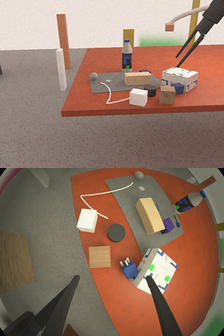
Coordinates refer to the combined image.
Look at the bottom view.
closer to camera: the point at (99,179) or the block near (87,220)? block near (87,220)
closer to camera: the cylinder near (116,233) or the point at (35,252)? cylinder near (116,233)
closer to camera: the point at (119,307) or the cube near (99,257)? cube near (99,257)
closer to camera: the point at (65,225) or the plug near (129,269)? plug near (129,269)
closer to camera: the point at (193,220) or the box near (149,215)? box near (149,215)
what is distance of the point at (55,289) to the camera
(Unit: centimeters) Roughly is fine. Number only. 87
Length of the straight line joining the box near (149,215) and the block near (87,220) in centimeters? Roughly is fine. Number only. 18
